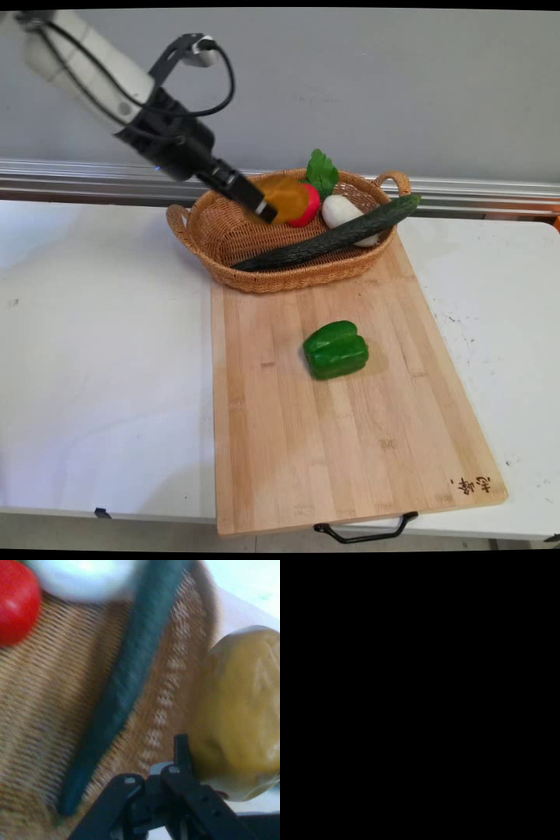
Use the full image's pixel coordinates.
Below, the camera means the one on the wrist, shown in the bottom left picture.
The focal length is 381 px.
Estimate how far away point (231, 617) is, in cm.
45.1
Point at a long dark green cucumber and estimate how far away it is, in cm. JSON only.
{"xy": [132, 662], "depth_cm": 33.4}
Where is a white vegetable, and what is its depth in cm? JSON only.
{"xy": [85, 567], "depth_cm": 35.2}
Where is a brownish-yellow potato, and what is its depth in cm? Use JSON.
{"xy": [252, 706], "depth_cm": 14.5}
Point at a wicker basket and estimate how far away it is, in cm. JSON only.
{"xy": [21, 727], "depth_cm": 33.9}
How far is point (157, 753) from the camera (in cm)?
35.2
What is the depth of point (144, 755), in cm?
35.3
